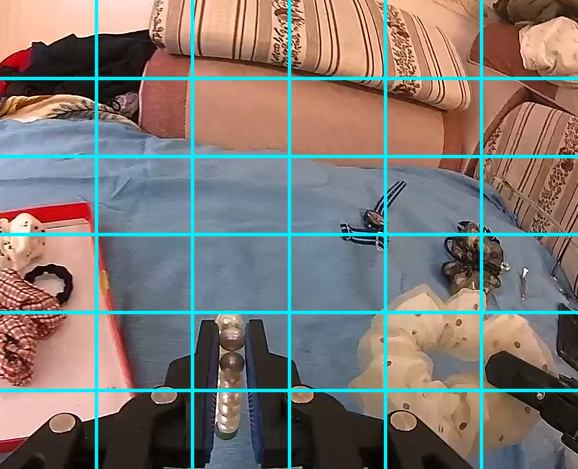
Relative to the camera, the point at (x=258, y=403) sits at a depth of 7.6 centimeters.
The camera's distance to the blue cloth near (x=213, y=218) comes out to 41.2 centimeters.
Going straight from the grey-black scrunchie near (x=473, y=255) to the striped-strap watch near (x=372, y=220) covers 16.5 centimeters.
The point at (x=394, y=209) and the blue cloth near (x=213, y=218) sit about 32.7 centimeters from each other.
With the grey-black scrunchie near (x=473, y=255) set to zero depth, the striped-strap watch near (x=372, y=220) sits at 7.5 centimeters.
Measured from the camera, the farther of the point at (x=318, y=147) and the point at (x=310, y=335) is the point at (x=318, y=147).
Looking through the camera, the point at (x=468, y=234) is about 42.3 centimeters away.
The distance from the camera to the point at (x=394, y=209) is 57.2 centimeters.
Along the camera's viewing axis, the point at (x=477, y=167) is 80.7 centimeters out.
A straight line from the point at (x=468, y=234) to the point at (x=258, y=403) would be 43.8 centimeters long.
